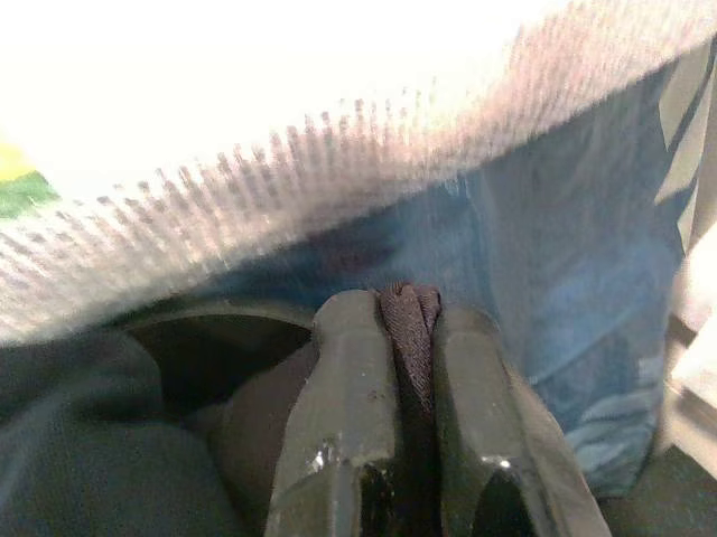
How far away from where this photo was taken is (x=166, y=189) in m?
0.155

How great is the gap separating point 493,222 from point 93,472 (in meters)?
0.214

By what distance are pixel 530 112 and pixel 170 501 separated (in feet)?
0.666

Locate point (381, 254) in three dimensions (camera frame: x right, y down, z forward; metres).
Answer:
(0.010, -0.007, 0.238)

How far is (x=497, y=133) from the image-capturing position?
208 mm

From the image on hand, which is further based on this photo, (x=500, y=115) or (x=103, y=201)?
(x=500, y=115)

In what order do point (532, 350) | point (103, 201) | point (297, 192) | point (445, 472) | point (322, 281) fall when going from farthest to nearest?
point (532, 350) > point (322, 281) > point (297, 192) > point (103, 201) > point (445, 472)

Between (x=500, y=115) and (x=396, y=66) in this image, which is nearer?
(x=396, y=66)

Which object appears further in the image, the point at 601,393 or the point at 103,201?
the point at 601,393

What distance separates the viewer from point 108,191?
14.6cm

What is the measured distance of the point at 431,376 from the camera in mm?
68

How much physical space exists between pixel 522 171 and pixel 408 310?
18.6 centimetres

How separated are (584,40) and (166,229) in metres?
0.189

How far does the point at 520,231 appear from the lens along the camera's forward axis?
26.4 centimetres

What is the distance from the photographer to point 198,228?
0.174m

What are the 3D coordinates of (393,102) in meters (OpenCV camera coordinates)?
(0.011, -0.061, 0.167)

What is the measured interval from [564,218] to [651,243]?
0.393ft

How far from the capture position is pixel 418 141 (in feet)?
0.617

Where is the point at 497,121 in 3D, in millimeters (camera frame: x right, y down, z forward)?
(60, -65, 202)

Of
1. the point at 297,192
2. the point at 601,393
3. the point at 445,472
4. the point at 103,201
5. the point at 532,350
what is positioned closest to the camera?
the point at 445,472

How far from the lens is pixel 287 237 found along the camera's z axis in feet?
0.652

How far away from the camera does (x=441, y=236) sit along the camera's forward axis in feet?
0.801

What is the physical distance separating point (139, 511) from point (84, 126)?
10.2 cm
